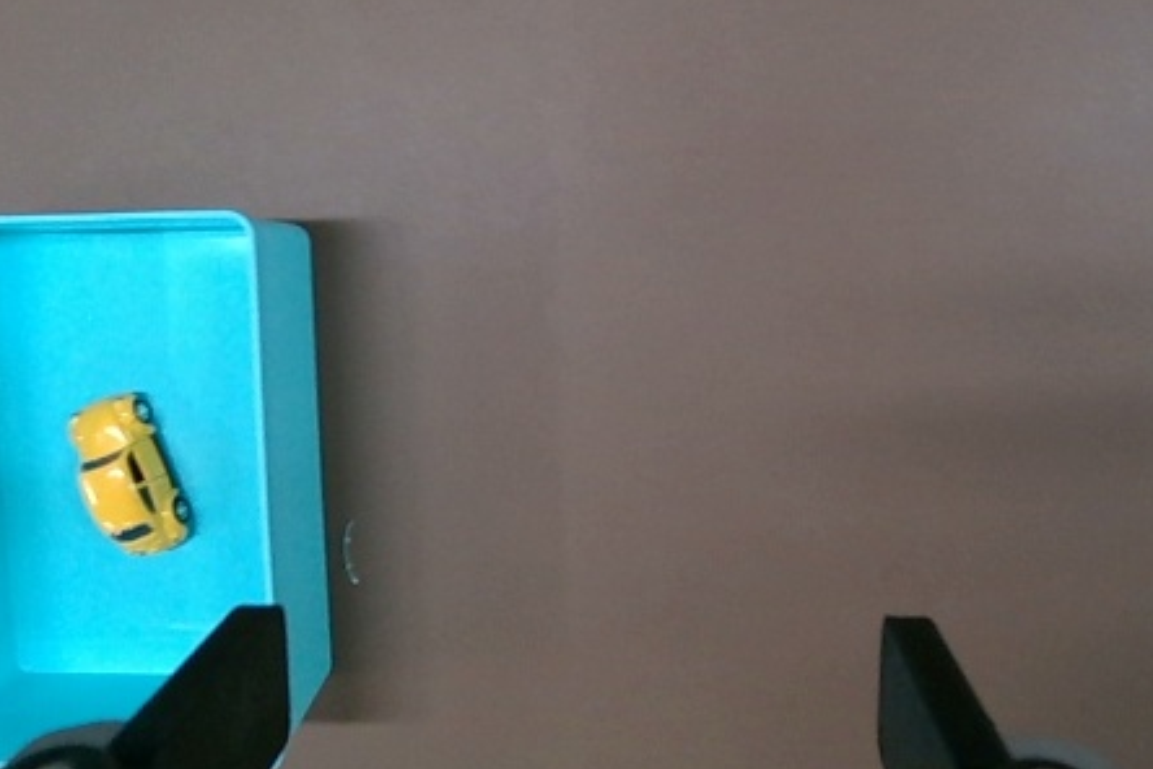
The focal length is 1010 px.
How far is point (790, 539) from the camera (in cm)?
64.1
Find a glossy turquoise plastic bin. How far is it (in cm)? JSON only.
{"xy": [22, 630], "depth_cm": 68.0}
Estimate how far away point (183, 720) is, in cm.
11.8
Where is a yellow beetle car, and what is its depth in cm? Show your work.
Pixel: (136, 502)
Endpoints: (96, 404), (156, 551)
Apparent size = √((156 - 96)² + (551 - 404)²) = 159 px
True size ≈ 10.2 cm
Distance = focal length × true size / apparent size = 1010 × 10.2 / 159 = 64.8 cm
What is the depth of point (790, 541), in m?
0.64
